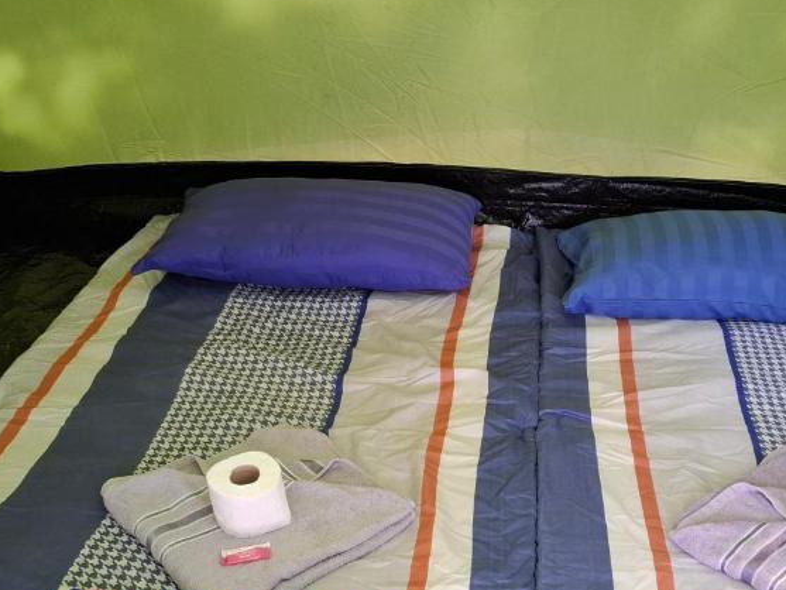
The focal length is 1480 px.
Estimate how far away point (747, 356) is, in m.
2.283
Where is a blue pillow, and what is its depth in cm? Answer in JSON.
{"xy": [322, 233], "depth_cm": 243.2}
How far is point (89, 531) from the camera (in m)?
1.922
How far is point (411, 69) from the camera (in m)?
2.613
